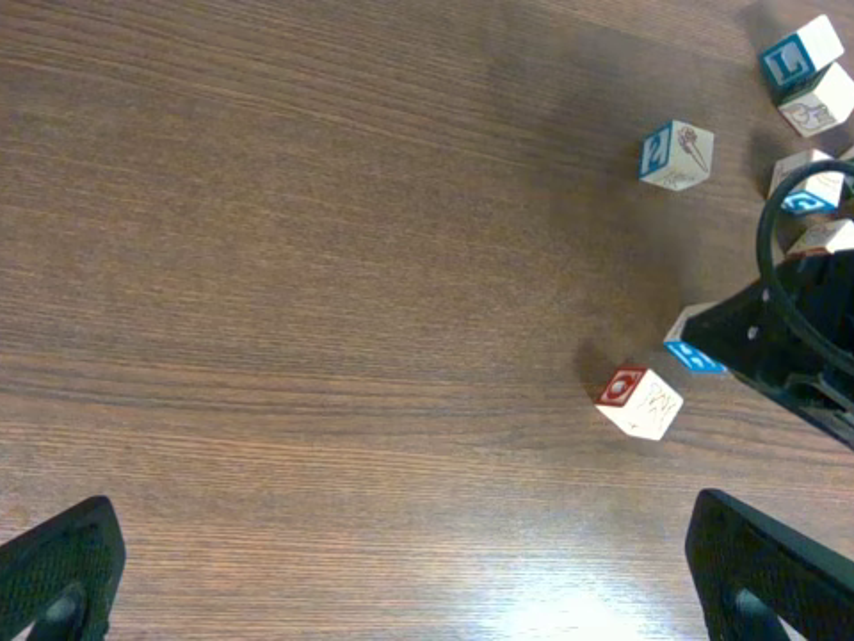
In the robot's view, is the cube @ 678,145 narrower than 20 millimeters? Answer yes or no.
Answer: No
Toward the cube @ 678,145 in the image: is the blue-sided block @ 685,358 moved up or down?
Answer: Up
